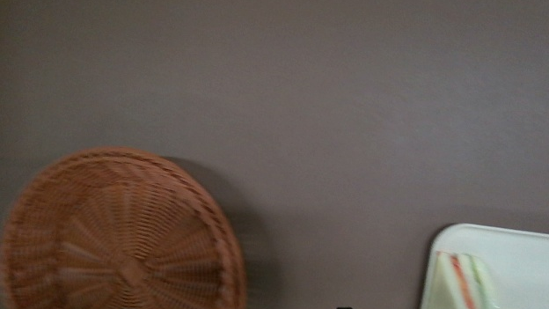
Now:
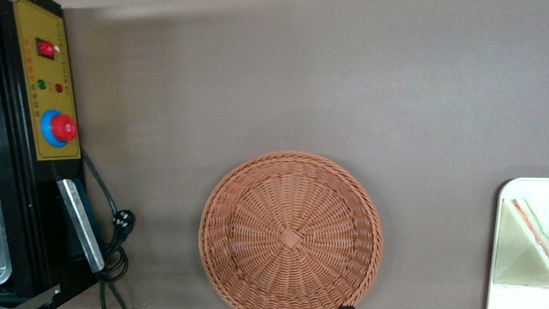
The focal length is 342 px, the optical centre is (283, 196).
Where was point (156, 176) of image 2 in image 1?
out of view
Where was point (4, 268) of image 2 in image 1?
out of view
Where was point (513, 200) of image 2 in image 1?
[452, 255]
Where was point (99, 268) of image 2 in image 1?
out of view
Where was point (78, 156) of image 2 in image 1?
out of view
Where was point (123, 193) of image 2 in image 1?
out of view
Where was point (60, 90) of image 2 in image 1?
out of view
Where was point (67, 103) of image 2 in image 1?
out of view
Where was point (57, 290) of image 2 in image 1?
out of view
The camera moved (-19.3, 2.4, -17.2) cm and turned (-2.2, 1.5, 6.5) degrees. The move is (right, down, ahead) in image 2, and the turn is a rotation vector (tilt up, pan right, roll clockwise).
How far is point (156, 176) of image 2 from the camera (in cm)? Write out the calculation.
Same point in image 1: out of view, so can't triangulate
Estimated depth ≈ 60.4 cm
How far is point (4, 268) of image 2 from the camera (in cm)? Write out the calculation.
Same point in image 1: out of view, so can't triangulate
Estimated depth ≈ 48.4 cm
